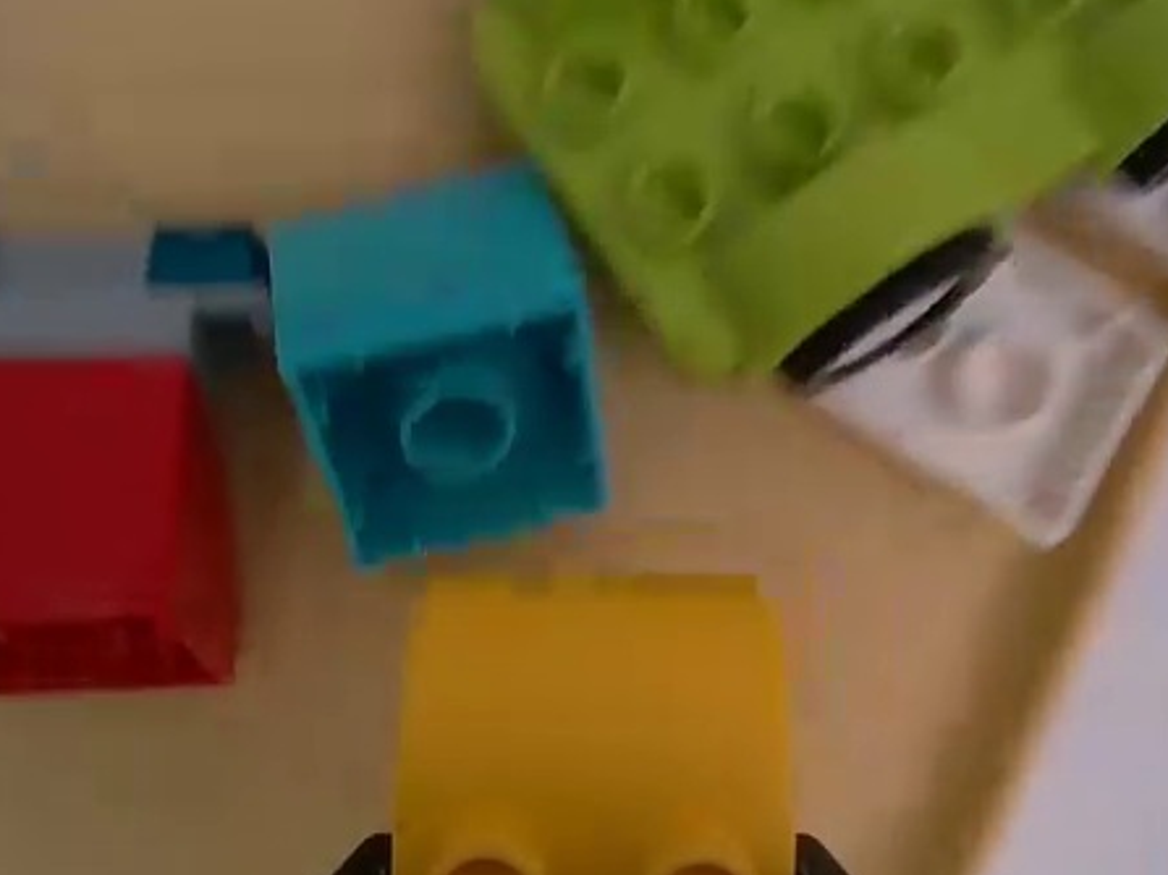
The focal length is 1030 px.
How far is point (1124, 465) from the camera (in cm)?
13.4
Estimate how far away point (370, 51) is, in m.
0.133
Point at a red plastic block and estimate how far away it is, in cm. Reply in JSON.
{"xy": [43, 514], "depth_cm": 10.6}
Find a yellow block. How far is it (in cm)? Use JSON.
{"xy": [595, 724], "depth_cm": 8.4}
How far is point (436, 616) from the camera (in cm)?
9.2
